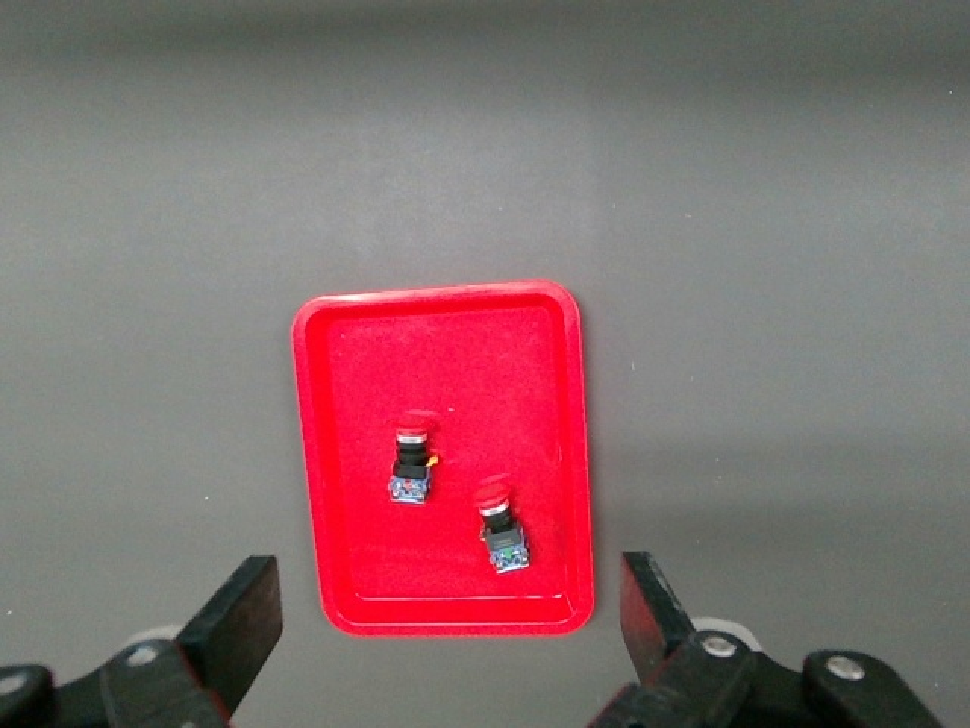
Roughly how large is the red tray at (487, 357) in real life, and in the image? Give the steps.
Real size ≈ 33.0 cm
Edge pixels: (433, 289), (459, 634)
Size in the image = √((459 - 433)² + (634 - 289)²) = 346 px
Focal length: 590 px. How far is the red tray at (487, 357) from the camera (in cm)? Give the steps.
Depth = focal length × real size / size in the image = 590 × 33.0 / 346 = 56.3 cm
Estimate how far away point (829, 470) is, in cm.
53.5
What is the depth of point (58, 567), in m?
0.635
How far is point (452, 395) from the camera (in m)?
0.563
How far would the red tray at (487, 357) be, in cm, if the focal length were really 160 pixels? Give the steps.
Depth = focal length × real size / size in the image = 160 × 33.0 / 346 = 15.3 cm
